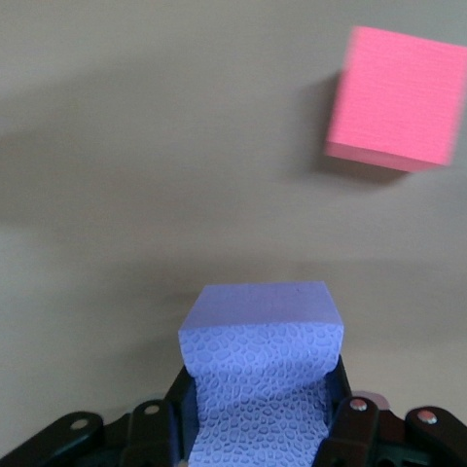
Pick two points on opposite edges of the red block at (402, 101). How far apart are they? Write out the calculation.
Physical span ≈ 6.5 cm
Endpoints: (339, 87), (460, 115)
Span in pixels = √((460 - 339)² + (115 - 87)²) = 124 px
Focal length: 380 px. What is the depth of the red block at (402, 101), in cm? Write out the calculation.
Distance from the camera = focal length · physical span / span in pixels = 380 · 6.5 / 124 = 19.9 cm
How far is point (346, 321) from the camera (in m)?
0.265
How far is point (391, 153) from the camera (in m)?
0.199
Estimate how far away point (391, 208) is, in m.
0.257
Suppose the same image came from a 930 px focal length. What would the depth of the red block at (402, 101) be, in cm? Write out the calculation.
Distance from the camera = focal length · physical span / span in pixels = 930 · 6.5 / 124 = 48.8 cm
